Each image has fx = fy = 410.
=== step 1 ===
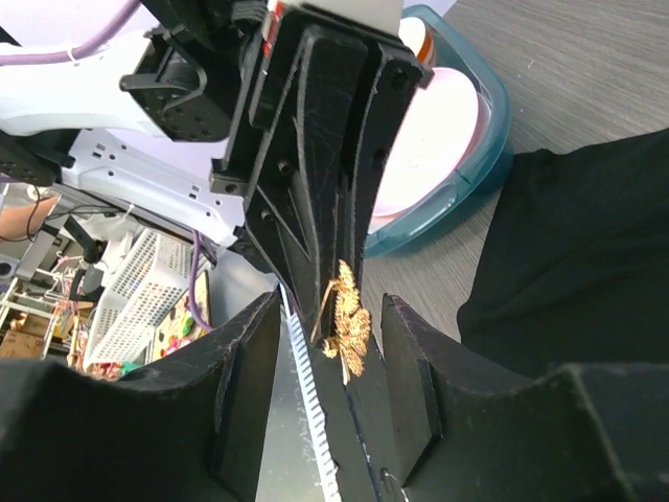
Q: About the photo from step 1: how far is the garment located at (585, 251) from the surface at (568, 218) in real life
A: approx. 4.0 centimetres
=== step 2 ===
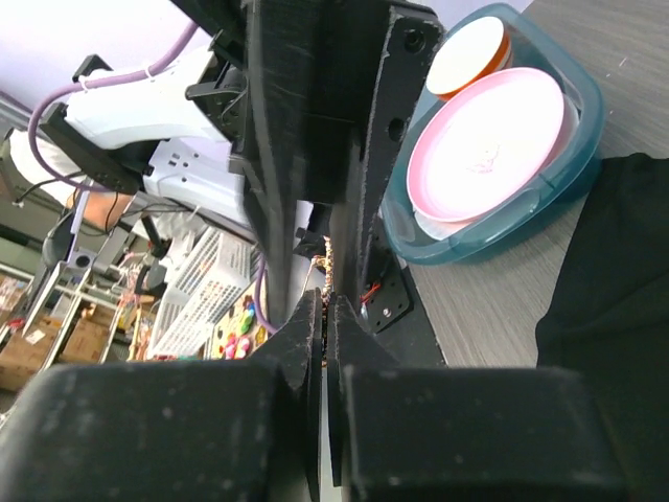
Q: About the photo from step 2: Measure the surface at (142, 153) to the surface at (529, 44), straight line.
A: approx. 44.6 centimetres
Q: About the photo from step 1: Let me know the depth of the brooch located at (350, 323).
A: approx. 15.8 centimetres
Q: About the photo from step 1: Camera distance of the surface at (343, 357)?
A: approx. 16.2 centimetres
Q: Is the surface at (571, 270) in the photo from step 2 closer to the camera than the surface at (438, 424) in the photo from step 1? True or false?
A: false
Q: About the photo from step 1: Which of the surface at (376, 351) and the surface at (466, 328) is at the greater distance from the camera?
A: the surface at (376, 351)
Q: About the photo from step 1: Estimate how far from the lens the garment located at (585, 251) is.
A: approx. 33.1 centimetres
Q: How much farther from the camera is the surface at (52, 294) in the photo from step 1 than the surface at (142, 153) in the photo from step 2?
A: 354.7 centimetres
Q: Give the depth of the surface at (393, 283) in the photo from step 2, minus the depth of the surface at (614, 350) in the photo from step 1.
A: 26.3 centimetres
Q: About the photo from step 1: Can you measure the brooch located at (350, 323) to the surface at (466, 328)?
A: approx. 25.6 centimetres
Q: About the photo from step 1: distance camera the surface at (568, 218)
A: approx. 35.8 centimetres
